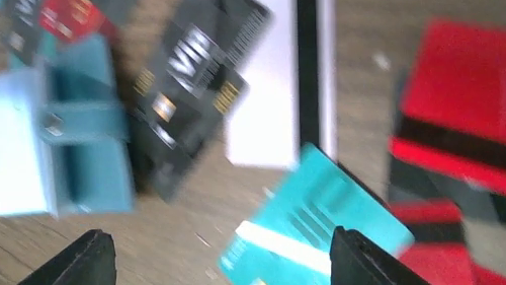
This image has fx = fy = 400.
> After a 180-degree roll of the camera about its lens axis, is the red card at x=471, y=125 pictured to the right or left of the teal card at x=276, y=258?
left
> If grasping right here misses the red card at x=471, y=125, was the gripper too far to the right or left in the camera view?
left
